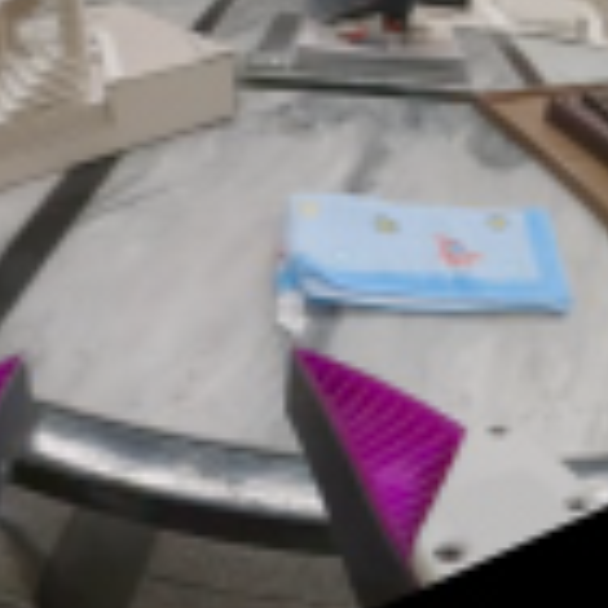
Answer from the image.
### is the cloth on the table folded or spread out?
it's folded into a neat rectangle.

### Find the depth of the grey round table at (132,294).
442 mm

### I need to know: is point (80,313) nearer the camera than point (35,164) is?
yes

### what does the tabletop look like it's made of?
it looks like grey and white marble, or something made to look like it.

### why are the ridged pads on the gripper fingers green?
they aren't green, the ridged pads are purple-magenta.

